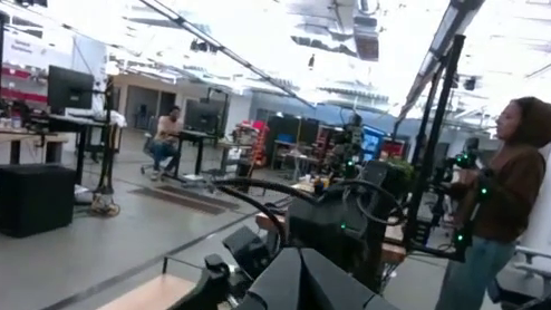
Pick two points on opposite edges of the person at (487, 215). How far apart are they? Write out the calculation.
Physical size: about 35.4 cm
Endpoints: (459, 204), (524, 229)
Size in the image = sqrt((524 - 459)^2 + (229 - 204)^2) = 70 px
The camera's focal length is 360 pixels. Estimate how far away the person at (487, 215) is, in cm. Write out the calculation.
Distance = focal length * physical size / size in the image = 360 * 35.4 / 70 = 182.1 cm
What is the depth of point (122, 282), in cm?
262.4
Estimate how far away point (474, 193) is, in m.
1.78
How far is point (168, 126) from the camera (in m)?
5.45
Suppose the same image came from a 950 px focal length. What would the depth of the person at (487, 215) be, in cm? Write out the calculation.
Distance = focal length * physical size / size in the image = 950 * 35.4 / 70 = 480.4 cm
